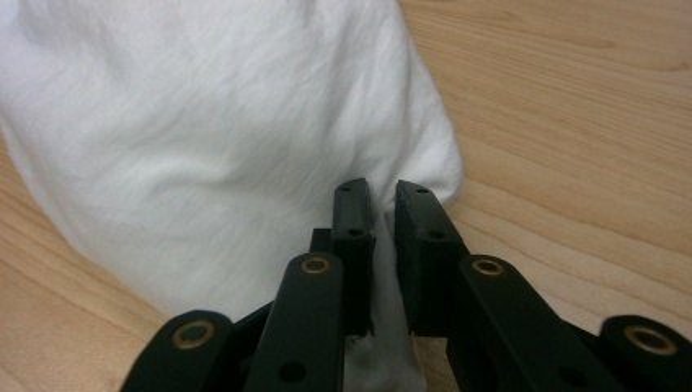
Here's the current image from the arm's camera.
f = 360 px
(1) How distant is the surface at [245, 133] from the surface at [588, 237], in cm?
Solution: About 12 cm apart.
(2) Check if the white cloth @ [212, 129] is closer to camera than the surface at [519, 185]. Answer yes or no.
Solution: Yes.
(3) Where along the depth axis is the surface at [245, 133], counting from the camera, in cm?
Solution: The depth is 8 cm.
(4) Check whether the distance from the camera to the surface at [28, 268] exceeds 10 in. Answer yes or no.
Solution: No.
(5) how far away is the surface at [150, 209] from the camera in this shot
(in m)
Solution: Close to 0.07 m.
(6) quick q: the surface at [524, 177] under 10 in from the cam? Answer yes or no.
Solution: Yes.
